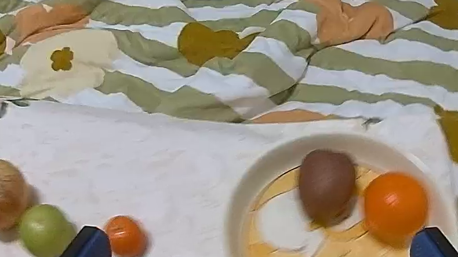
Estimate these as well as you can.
To get the orange at pixel <395, 205> over to the brown kiwi at pixel <326, 186>, would it have to go right or left in the image?
left

Is the width of the brown kiwi at pixel <326, 186> small enough for fingers that open to 20mm? (yes/no)
no

